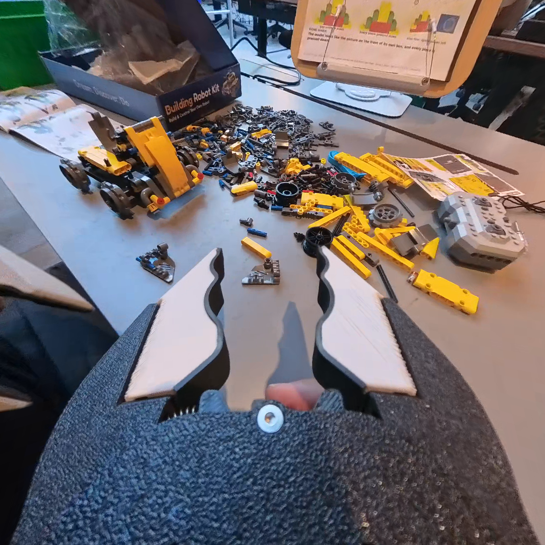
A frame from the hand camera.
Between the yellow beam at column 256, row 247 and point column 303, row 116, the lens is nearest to the yellow beam at column 256, row 247.
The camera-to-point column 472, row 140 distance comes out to 46.3 centimetres.
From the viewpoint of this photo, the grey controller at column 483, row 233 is 24.2 centimetres away.
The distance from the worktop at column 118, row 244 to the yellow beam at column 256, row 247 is 15.4 centimetres.
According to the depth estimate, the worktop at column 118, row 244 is 25.4 centimetres from the camera.
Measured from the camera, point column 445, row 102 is 198.3 centimetres away.
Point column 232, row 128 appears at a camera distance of 42.6 centimetres.
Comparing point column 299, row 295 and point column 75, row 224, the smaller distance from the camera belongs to point column 299, row 295.
